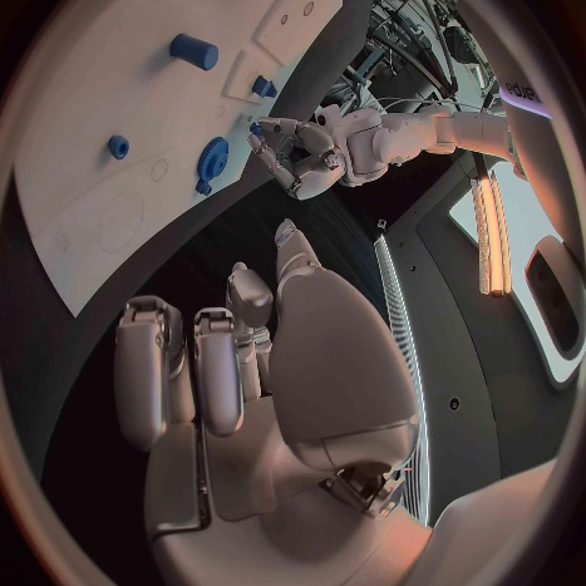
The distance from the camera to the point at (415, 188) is 2.07 metres.
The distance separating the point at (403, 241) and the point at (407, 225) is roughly 0.28 metres.
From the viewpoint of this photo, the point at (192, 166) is 0.19 metres away.
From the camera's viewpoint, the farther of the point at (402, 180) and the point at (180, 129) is the point at (402, 180).
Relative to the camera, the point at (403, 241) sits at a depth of 2.06 metres.
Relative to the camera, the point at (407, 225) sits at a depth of 2.12 metres.
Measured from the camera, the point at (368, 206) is 2.30 metres away.
